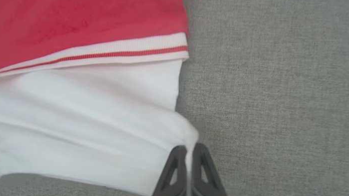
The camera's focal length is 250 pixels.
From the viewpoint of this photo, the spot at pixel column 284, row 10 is 155 mm away.
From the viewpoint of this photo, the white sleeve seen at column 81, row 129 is 135 mm away.
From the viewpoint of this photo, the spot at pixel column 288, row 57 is 148 mm away.
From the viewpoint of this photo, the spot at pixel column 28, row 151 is 137 mm away.
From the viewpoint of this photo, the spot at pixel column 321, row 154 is 134 mm away.
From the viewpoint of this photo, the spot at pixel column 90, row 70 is 152 mm away.
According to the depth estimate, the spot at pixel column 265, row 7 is 158 mm from the camera.
